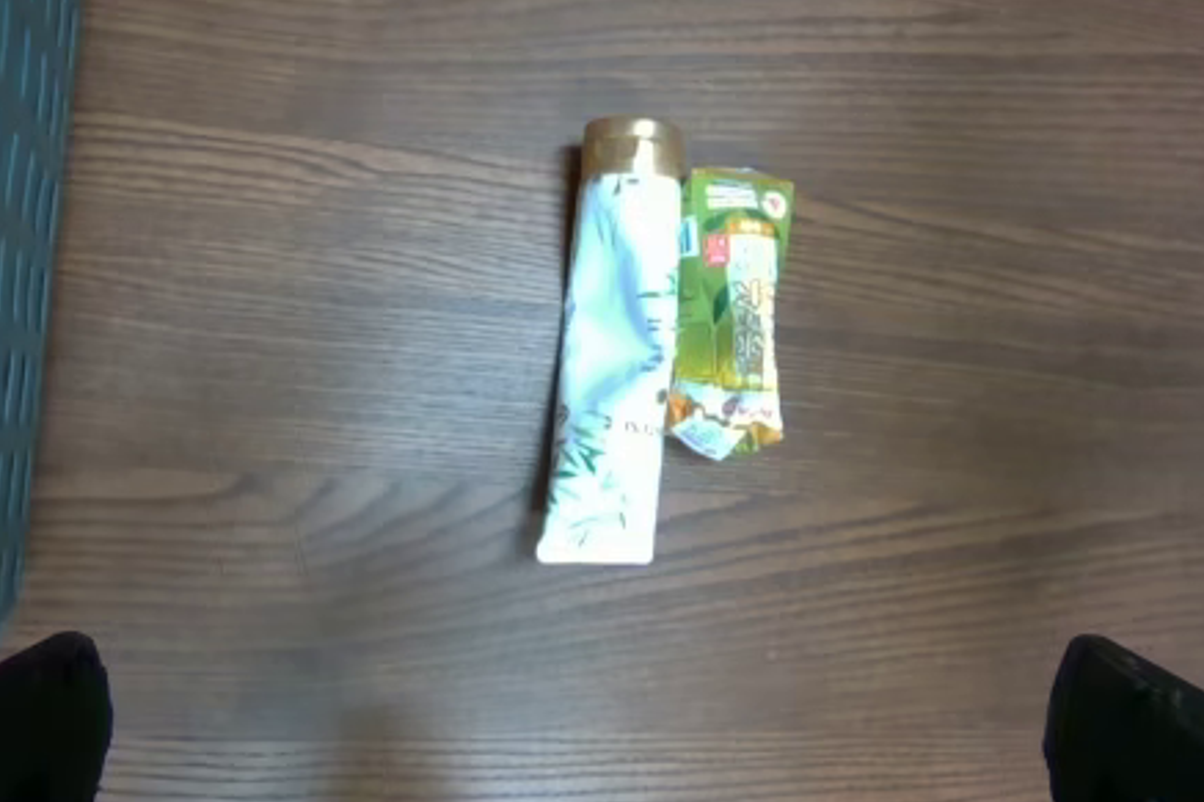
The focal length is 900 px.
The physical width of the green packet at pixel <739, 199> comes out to 44 mm.
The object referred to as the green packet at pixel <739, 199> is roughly 139 mm long.
